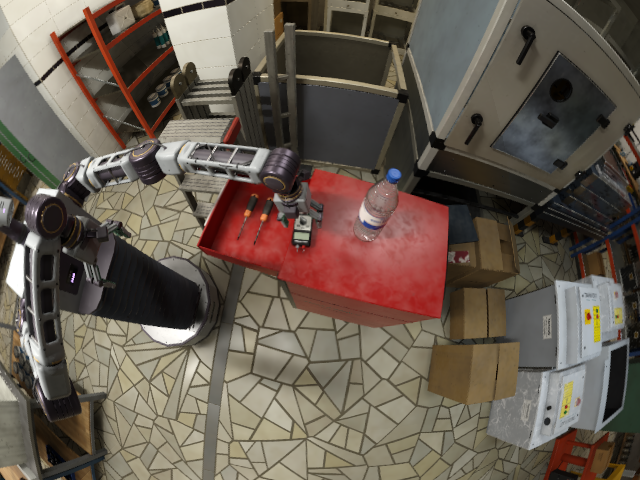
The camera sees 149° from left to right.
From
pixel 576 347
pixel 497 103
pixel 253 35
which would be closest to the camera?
pixel 497 103

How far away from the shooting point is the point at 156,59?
1572 mm

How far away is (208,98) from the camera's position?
1039 mm

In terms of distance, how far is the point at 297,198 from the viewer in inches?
22.44

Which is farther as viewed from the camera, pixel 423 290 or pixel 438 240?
pixel 438 240

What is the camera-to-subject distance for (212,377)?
4.532 feet

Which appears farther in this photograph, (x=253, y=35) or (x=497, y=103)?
(x=253, y=35)

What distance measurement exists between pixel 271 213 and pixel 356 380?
48.00 inches

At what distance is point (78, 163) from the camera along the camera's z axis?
50.3 centimetres

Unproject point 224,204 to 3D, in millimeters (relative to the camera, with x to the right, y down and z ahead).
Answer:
(-378, -140, 915)

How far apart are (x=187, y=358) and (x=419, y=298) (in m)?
1.565

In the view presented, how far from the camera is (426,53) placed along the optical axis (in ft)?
3.534

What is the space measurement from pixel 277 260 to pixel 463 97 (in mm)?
969

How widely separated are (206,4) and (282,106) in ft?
2.881

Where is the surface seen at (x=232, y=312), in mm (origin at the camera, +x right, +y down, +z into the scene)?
(-601, 498, 1565)

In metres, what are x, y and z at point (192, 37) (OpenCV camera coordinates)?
(-0.761, -1.208, 0.970)

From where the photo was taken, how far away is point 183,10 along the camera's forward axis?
0.785 m

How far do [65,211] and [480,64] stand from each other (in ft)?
3.929

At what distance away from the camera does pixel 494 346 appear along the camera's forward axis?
1061 mm

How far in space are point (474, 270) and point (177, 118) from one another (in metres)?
3.225

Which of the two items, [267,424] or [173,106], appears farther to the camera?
[173,106]

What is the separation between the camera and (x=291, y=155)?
0.487 m

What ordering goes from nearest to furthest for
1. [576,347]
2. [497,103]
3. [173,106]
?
[497,103], [576,347], [173,106]
